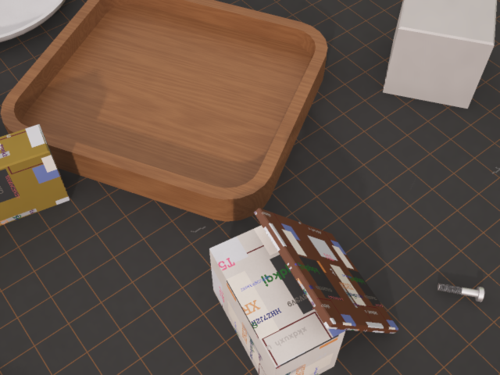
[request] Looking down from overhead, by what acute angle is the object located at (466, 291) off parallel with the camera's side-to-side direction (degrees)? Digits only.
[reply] 11
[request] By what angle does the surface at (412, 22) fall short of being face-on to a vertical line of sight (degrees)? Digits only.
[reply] 0
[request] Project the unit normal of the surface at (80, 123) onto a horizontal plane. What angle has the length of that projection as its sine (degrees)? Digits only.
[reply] 0
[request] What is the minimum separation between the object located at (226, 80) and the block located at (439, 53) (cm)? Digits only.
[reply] 4.0
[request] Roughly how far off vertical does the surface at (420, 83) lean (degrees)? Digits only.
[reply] 0
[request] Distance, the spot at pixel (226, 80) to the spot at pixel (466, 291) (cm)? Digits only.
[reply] 19.6
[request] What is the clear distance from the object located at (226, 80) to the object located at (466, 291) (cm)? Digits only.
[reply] 10.3
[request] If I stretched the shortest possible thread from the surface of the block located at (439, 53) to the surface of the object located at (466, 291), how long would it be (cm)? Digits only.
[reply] 13.0
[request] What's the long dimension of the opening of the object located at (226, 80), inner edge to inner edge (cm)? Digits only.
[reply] 15.5
